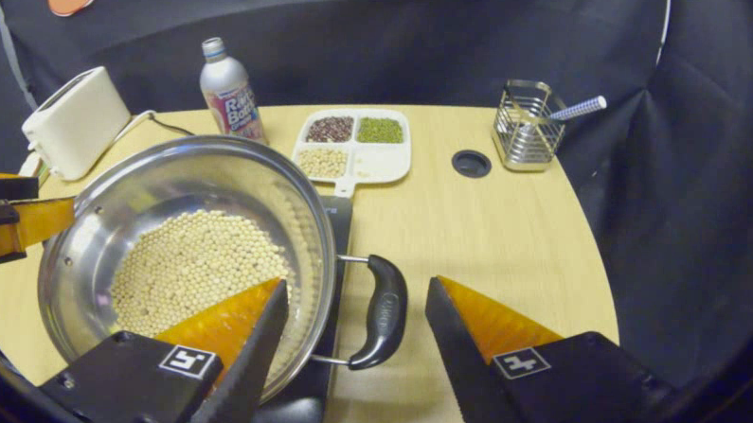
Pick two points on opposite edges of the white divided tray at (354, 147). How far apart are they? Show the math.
True size ≈ 15.9 cm
Opposite edges: (293, 152), (411, 152)
Size in pixels = 411 - 293 = 118 px
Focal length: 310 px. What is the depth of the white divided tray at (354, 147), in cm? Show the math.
Depth = focal length · true size / size in pixels = 310 · 15.9 / 118 = 41.8 cm
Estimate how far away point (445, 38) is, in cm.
48.5
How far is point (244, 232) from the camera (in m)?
0.25
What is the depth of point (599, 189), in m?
0.66
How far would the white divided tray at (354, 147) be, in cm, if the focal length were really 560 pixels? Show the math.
Depth = focal length · true size / size in pixels = 560 · 15.9 / 118 = 75.5 cm
